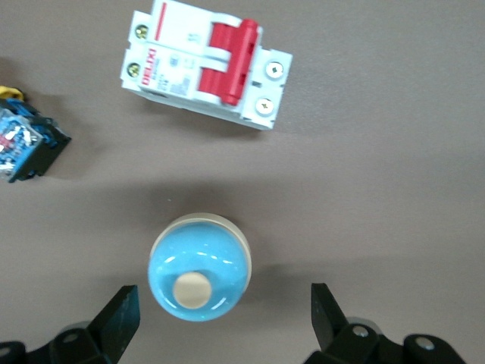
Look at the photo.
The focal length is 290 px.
Q1. distance from the spot at 169,192 to the breaker at 206,65?
A1. 3.8 inches

Q2. Find which of the breaker at 206,65 and the spot at 411,307 lies farther from the camera.
A2. the spot at 411,307

Q3. What depth would a depth sensor at the camera report for the spot at 367,109?
A3. 7.1 inches

Q4. Depth of the spot at 353,75 from the viewer?
A4. 7.0 inches

Q5. From this vantage point, how far off is the spot at 411,151?
A5. 7.2 inches

